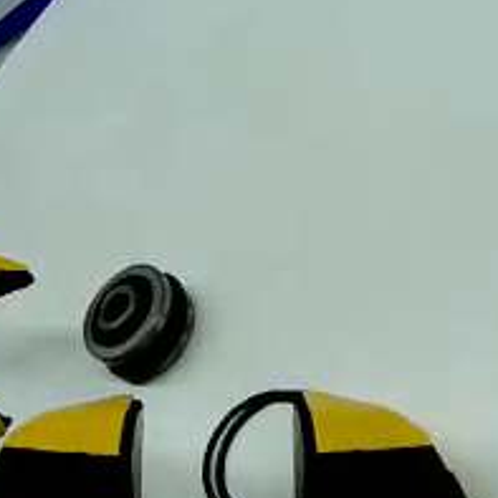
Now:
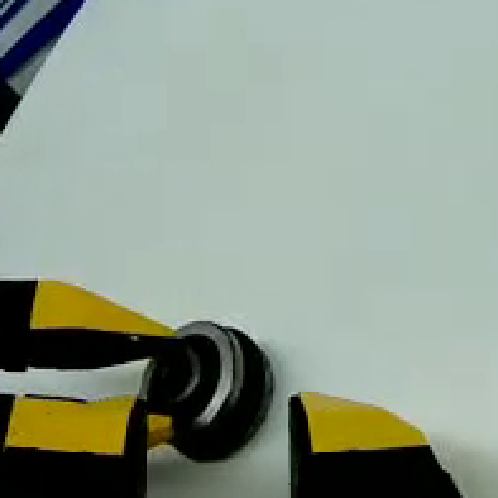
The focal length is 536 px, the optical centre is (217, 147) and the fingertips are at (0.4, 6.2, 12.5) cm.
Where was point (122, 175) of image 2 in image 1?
[76, 165]
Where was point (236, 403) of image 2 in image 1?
[157, 333]
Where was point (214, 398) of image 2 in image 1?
[140, 329]
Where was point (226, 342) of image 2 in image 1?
[159, 283]
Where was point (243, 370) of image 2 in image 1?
[170, 306]
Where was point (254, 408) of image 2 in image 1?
[173, 339]
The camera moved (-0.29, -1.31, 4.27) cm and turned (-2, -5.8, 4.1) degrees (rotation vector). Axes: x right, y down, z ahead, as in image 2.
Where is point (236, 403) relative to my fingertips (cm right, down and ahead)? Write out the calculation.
Match in image 1: (157, 333)
Lens distortion: too large to triangulate
Estimated depth ≈ 14.0 cm
Right of the camera ≈ 0.5 cm
Down from the camera ≈ 7.3 cm
Offset = (right, down, depth) - fingertips = (0.5, 7.3, 14.0) - (0.4, 6.2, 12.5) = (0.1, 1.1, 1.5) cm
Between the fingers? maybe
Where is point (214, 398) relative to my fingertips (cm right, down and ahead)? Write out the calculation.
Match in image 1: (140, 329)
Lens distortion: too large to triangulate
Estimated depth ≈ 14.1 cm
Right of the camera ≈ -0.1 cm
Down from the camera ≈ 7.2 cm
Offset = (right, down, depth) - fingertips = (-0.1, 7.2, 14.1) - (0.4, 6.2, 12.5) = (-0.5, 1.0, 1.6) cm
Between the fingers? no
